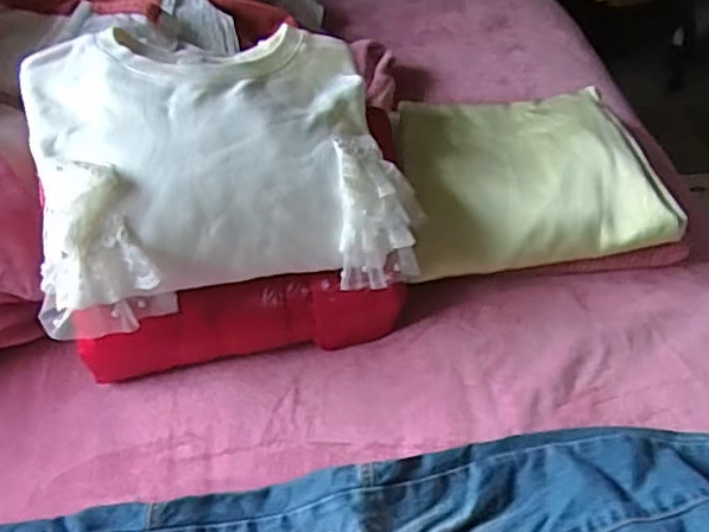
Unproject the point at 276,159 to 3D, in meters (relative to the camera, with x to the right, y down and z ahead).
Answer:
(-0.069, -0.094, 0.594)

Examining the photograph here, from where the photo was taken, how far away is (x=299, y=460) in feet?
2.01

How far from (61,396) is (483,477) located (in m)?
0.41

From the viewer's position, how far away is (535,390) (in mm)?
643

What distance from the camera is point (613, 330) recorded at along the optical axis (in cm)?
68.9

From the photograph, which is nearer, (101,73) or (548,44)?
(101,73)

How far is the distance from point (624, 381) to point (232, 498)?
38.5 cm

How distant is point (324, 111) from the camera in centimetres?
65.2

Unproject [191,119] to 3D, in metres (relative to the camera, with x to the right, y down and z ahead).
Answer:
(-0.144, -0.130, 0.596)

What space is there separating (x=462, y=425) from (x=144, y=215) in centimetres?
34.0

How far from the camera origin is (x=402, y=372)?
0.67 m

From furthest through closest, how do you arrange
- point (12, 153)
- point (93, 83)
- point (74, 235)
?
point (12, 153) → point (93, 83) → point (74, 235)

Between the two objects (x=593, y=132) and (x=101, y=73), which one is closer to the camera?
(x=101, y=73)

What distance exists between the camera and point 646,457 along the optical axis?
57.6cm

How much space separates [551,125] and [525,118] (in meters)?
0.04

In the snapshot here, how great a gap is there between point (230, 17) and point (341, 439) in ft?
1.84

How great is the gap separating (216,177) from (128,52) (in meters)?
0.17

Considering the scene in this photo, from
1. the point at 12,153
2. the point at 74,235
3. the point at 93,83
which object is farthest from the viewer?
the point at 12,153

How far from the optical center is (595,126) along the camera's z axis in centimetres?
73.2

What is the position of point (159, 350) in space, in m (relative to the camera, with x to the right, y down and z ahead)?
(-0.185, 0.081, 0.635)

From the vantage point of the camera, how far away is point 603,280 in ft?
2.41

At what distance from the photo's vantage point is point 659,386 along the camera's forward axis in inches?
25.67

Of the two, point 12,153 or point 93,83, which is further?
point 12,153
